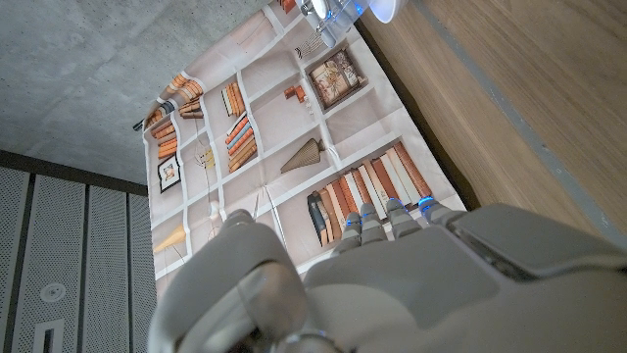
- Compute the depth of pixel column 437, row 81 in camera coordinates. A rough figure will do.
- 37 cm
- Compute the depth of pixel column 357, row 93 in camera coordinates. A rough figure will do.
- 57 cm
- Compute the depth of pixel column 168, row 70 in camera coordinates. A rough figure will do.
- 93 cm
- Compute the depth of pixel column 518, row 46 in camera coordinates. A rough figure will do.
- 20 cm
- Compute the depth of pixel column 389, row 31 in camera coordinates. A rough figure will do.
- 48 cm
